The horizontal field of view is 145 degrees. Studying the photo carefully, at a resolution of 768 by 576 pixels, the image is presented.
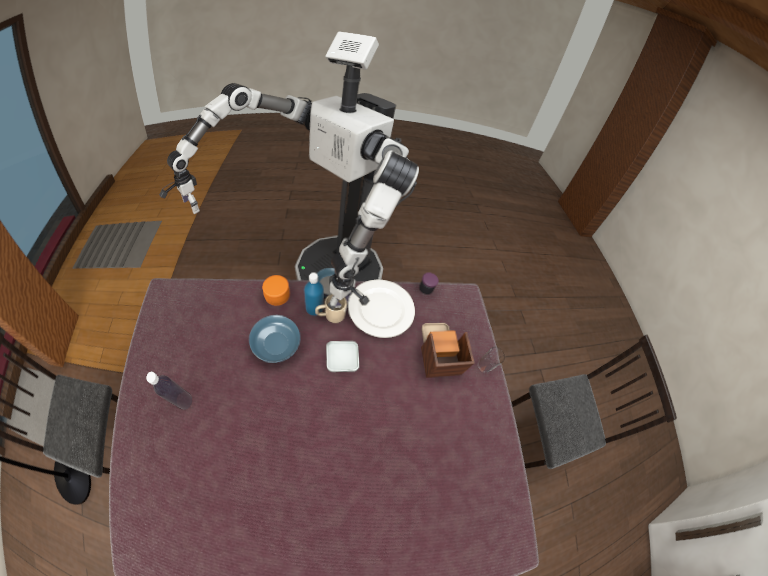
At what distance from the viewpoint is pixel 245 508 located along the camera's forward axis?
2.214 ft

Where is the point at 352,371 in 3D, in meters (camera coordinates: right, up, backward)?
(-0.107, -0.285, -1.004)

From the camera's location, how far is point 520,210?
124.32 inches

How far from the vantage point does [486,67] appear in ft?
12.181

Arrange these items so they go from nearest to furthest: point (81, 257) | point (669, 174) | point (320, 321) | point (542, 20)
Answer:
1. point (320, 321)
2. point (81, 257)
3. point (669, 174)
4. point (542, 20)

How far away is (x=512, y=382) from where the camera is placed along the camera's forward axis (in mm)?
1905

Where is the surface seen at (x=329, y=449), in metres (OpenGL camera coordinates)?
(-0.170, -0.503, -0.842)

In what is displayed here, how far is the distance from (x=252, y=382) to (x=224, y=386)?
10.2 cm

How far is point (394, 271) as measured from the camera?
7.534 ft

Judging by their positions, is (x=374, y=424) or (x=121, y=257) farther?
(x=121, y=257)

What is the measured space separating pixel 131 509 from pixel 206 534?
29.0 centimetres

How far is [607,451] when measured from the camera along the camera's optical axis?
164.5 centimetres

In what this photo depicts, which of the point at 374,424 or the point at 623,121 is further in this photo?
the point at 623,121

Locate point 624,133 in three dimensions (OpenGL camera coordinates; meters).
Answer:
(2.603, 1.672, -2.244)

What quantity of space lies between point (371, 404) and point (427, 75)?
4.719 meters

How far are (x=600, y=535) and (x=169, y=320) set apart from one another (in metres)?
2.907

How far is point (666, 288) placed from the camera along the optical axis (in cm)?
214.0

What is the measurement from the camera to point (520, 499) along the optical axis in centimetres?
80.6

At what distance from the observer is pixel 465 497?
0.802 meters

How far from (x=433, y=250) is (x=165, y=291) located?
2003mm

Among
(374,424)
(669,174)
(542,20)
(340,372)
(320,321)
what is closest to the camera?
(374,424)

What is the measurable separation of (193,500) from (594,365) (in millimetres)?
2787
